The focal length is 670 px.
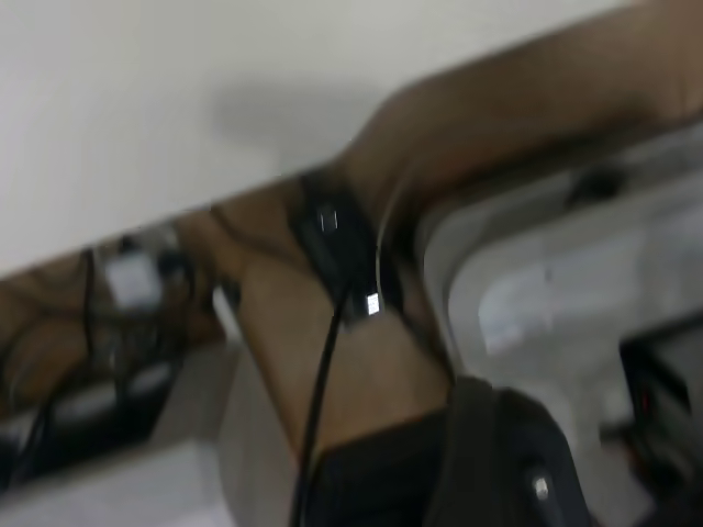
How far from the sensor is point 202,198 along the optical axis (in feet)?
1.267

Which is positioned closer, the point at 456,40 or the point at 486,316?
the point at 456,40

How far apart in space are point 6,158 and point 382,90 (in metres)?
0.210

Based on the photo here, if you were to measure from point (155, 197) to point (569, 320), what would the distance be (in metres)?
0.333

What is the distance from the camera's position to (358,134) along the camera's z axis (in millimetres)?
382

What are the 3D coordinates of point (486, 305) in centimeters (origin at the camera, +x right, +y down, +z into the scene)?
(10.0, 2.7, 52.7)

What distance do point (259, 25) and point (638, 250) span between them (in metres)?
0.333

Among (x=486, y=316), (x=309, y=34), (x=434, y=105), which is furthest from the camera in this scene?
(x=434, y=105)

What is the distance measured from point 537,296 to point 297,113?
0.256 m

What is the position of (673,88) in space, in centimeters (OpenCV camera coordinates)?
(35.8, -20.9, 77.2)

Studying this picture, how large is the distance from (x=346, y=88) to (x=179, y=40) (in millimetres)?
92

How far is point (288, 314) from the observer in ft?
2.524

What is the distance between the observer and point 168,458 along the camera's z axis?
49.0cm

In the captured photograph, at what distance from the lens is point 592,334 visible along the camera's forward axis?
54.7 cm

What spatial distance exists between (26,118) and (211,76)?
102 mm

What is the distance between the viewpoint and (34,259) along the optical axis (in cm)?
39.1

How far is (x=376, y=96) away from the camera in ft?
1.232

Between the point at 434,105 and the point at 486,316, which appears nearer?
the point at 486,316

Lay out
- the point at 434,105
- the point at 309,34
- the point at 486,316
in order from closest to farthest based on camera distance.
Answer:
the point at 309,34 < the point at 486,316 < the point at 434,105

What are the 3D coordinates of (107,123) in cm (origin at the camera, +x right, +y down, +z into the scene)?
(-13.7, -8.1, 36.9)

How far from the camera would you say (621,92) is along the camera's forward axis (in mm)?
771

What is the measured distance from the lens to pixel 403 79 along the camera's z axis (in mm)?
374

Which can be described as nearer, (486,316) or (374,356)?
(486,316)
